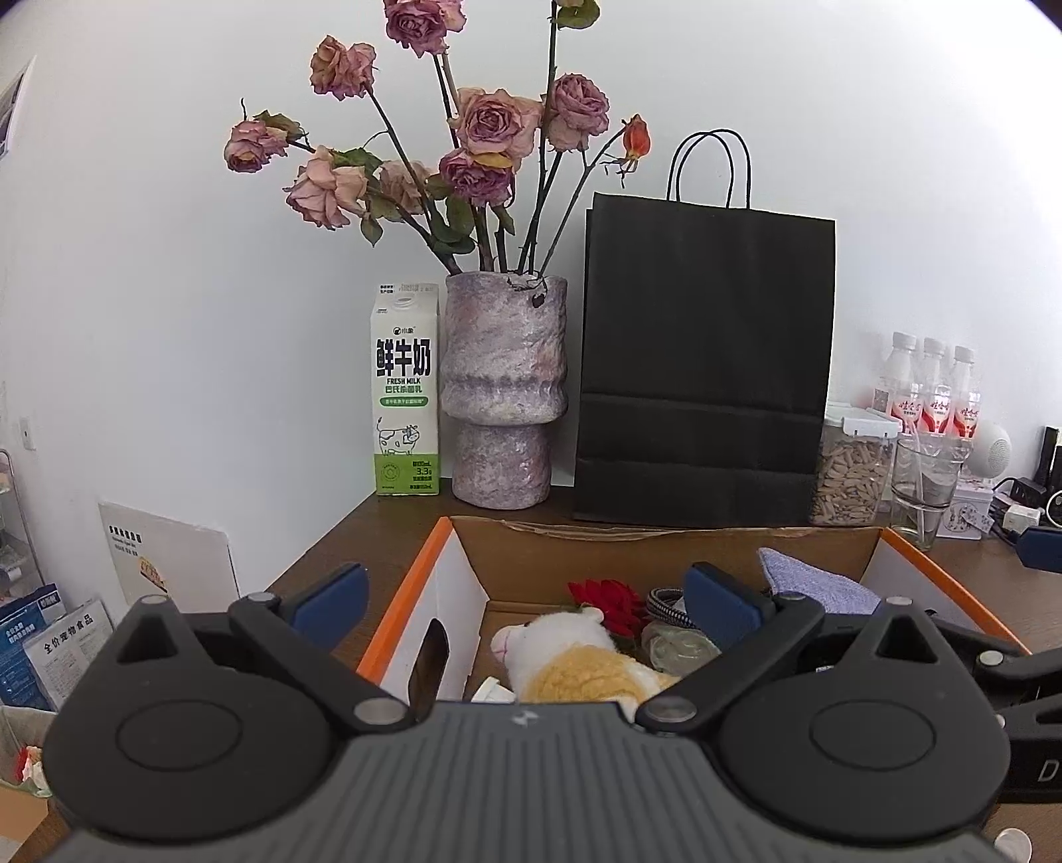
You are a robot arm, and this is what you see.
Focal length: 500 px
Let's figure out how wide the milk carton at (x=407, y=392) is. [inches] 2.9 in
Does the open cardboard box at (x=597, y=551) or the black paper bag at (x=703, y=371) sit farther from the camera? the black paper bag
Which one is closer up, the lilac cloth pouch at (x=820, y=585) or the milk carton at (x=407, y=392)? the lilac cloth pouch
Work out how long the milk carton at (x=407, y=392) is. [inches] 9.4 in
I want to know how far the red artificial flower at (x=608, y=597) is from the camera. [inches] 11.2 in
